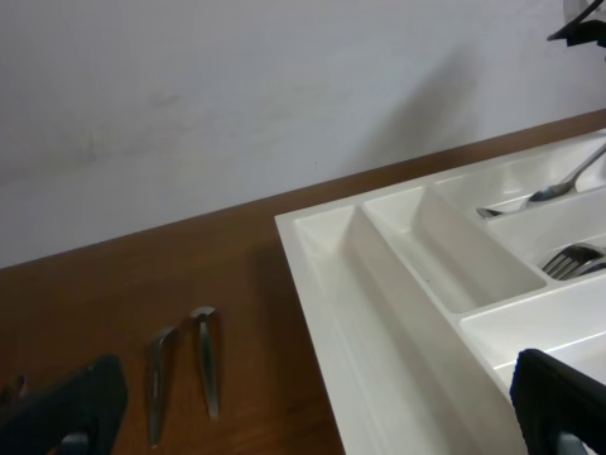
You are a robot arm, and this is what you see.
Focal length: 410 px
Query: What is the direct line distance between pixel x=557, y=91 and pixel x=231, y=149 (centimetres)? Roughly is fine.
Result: Somewhere around 54 cm.
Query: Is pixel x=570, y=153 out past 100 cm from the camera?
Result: nope
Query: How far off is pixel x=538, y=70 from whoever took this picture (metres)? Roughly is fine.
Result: Maybe 0.64 m.
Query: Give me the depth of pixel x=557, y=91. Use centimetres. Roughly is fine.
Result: The camera is 66 cm from pixel x=557, y=91.
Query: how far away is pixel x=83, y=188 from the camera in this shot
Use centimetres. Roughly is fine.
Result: About 58 cm from the camera.
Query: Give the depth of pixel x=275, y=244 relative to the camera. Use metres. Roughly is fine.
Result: That's 0.50 m.
